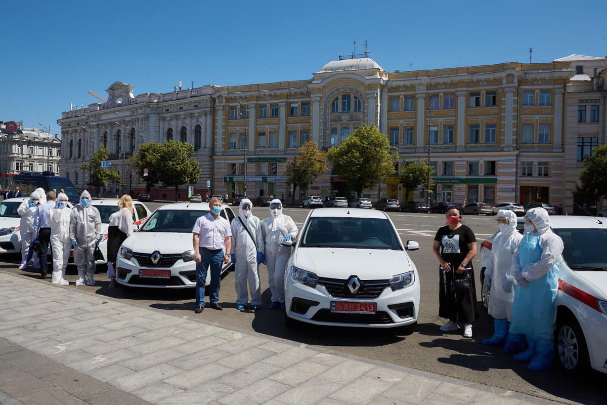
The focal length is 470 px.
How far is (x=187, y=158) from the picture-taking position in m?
59.4

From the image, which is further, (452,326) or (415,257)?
(415,257)

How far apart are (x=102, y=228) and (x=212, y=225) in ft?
15.6

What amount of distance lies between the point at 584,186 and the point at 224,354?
4196 centimetres

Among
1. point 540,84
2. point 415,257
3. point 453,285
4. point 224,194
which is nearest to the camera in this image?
point 453,285

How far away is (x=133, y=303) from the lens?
7.64 meters

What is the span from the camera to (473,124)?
1890 inches

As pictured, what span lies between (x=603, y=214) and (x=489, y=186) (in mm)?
26021

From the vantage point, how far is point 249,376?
4504mm

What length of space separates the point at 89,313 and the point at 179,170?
53023 mm

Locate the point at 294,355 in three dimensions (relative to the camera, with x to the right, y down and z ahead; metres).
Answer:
(-0.10, 1.67, 5.15)

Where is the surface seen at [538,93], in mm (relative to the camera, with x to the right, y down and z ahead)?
(23060, -10626, 45969)

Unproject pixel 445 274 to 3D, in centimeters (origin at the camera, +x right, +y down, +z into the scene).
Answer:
(190, 96, 627)

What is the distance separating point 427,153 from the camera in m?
49.5

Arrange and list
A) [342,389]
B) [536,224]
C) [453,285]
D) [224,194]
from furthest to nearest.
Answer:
1. [224,194]
2. [453,285]
3. [536,224]
4. [342,389]

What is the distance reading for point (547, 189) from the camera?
150 feet

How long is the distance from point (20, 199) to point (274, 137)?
45.7 m

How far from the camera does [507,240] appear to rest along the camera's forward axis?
5816 mm

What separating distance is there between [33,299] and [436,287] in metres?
7.24

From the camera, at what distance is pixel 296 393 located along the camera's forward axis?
4141 millimetres

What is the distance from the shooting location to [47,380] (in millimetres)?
4387

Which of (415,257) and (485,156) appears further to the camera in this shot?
(485,156)

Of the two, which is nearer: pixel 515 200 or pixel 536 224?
pixel 536 224
